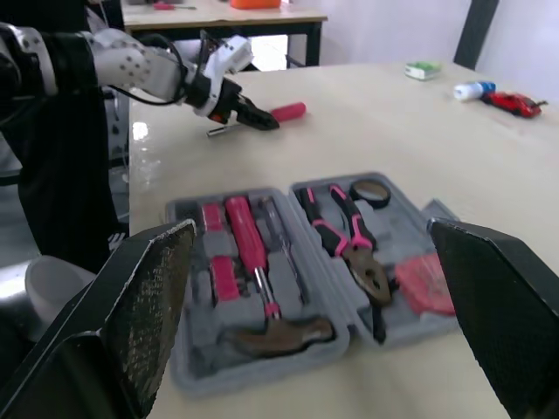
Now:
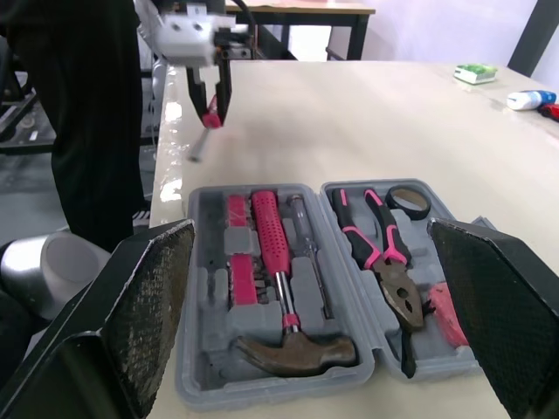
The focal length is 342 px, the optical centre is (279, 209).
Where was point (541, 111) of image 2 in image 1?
[485, 100]
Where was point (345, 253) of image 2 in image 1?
[316, 245]
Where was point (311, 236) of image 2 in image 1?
[283, 233]
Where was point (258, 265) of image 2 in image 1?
[237, 264]
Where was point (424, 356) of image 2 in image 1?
[393, 326]
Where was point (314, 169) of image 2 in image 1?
[280, 172]
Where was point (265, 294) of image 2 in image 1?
[246, 289]
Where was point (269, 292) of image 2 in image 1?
[249, 287]
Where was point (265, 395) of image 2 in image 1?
[255, 376]
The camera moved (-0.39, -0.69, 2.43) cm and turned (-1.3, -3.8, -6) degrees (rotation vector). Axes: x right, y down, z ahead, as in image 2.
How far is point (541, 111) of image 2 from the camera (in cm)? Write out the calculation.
Same point in image 1: (485, 100)
Lens distortion: too large to triangulate
Depth by eye: about 56.5 cm
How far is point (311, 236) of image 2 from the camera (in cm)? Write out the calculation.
Same point in image 1: (283, 233)
Lens distortion: small
Without the rotation = (283, 233) rotated by (1.3, 3.8, 6) degrees = (304, 227)
Parallax in y = 227 - 236 = -9 px, too small to triangulate
Depth by eye: about 29.8 cm
